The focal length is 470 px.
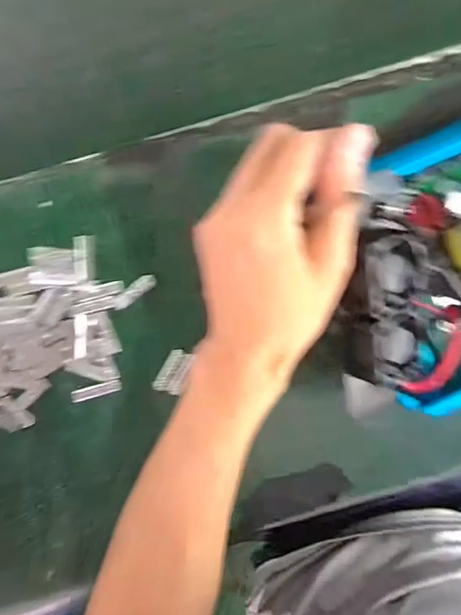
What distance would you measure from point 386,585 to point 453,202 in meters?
0.340

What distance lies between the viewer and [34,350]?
12.78 inches

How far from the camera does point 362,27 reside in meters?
1.061

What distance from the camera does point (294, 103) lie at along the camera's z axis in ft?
1.054

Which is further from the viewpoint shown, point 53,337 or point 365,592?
point 365,592

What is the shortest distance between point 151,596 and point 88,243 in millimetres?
220

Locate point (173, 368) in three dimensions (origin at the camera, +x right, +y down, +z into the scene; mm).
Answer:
(-40, 42, 325)

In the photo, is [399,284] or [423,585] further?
[423,585]

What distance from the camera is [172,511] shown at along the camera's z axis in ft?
0.875

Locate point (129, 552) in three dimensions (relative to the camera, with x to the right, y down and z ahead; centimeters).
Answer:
(-5.9, 14.3, 27.5)

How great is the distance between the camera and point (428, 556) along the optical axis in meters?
0.424

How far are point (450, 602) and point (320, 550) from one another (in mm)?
116

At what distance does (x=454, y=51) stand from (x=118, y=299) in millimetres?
287

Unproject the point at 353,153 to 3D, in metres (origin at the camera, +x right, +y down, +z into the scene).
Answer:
(0.059, -0.074, 0.226)

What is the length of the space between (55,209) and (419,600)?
0.414 meters

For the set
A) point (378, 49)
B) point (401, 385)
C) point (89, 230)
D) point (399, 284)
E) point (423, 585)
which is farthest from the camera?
point (378, 49)

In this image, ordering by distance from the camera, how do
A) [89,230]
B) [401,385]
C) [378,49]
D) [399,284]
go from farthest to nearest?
[378,49] > [89,230] > [401,385] > [399,284]

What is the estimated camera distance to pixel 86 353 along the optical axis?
320 millimetres

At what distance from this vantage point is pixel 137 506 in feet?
0.923

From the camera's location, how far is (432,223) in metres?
0.288

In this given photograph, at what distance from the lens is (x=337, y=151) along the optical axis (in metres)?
0.223

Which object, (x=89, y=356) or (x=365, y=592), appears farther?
(x=365, y=592)

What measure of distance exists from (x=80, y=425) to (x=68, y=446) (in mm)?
17
